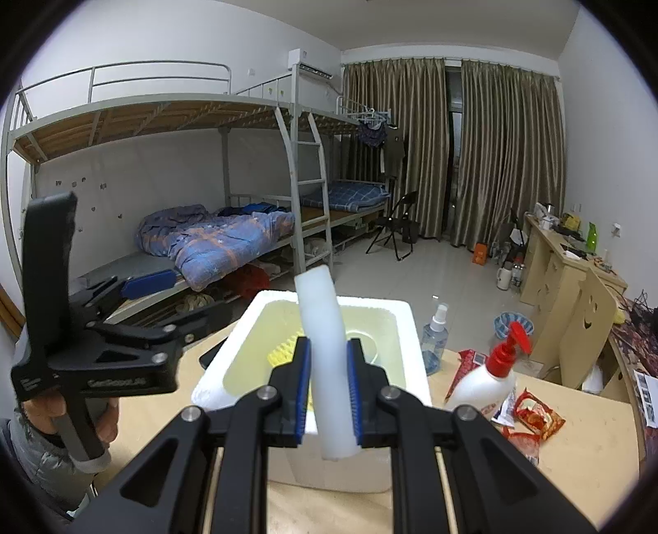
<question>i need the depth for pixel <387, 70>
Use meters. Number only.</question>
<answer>2.635</answer>
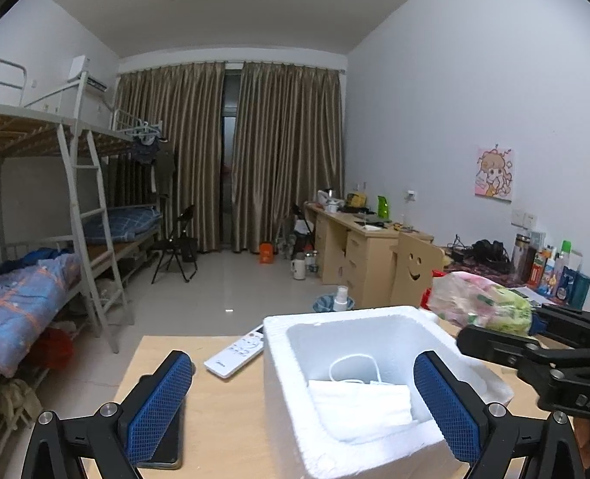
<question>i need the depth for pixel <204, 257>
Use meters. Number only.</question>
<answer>3.331</answer>
